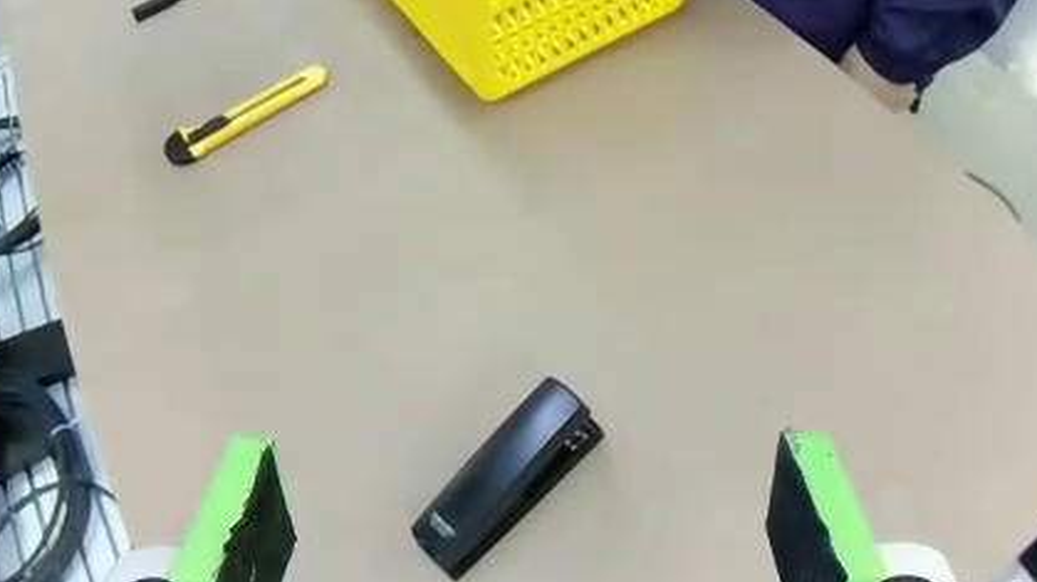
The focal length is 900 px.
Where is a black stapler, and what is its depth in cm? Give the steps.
Position in the image: (548, 432)
Opposite edges: (429, 553), (580, 402)
Apparent size = sqrt((580 - 429)^2 + (553 - 402)^2) = 214 px
True size ≈ 11.2 cm
Depth = focal length * true size / apparent size = 900 * 11.2 / 214 = 47.1 cm
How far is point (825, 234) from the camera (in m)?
0.56
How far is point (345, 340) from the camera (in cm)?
55.9
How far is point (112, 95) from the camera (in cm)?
74.9
